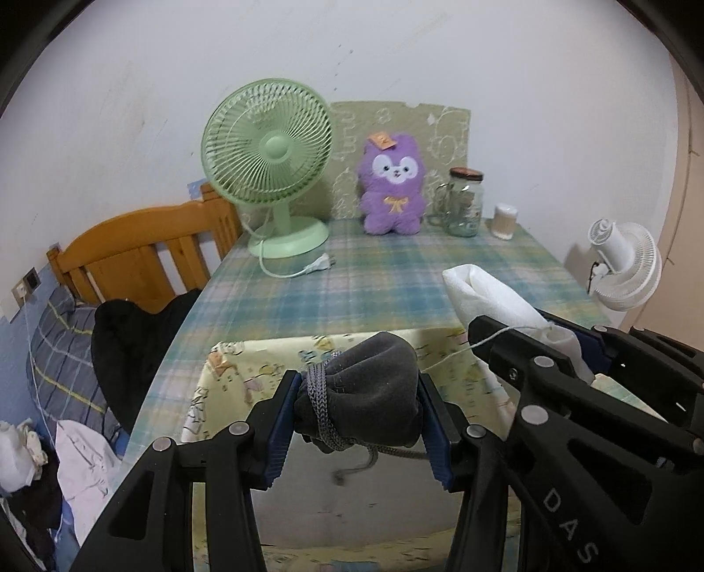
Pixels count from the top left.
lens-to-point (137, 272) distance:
64.3cm
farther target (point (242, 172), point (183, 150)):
Point (183, 150)
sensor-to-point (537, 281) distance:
40.3cm
